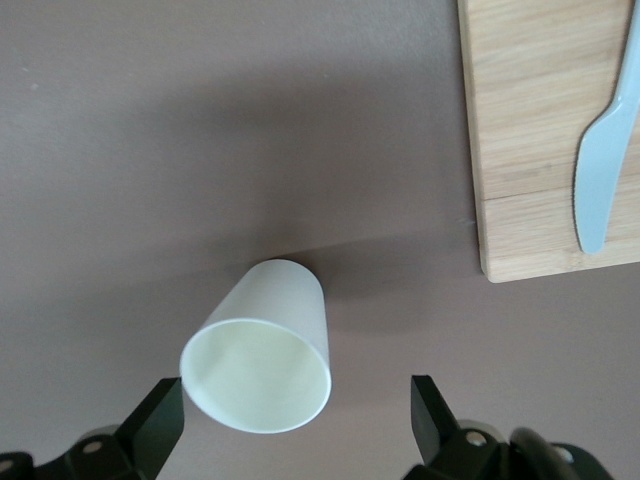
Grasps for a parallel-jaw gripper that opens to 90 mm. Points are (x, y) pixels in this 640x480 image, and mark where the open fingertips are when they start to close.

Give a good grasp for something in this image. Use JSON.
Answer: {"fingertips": [[198, 304], [342, 347]]}

